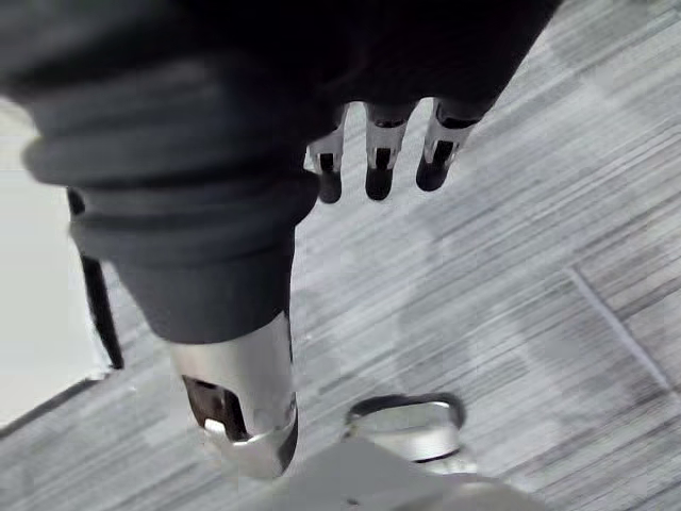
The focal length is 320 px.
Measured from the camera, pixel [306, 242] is 63.3 cm away.
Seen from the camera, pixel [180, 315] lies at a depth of 6.1 cm.
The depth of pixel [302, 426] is 54.4 cm.
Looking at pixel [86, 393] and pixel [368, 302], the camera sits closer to pixel [368, 302].
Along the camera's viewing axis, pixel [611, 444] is 43.2 cm out.
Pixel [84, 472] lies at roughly 62.5 cm from the camera.
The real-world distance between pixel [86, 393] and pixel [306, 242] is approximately 56.6 cm.
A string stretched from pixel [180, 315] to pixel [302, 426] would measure 54.9 cm.
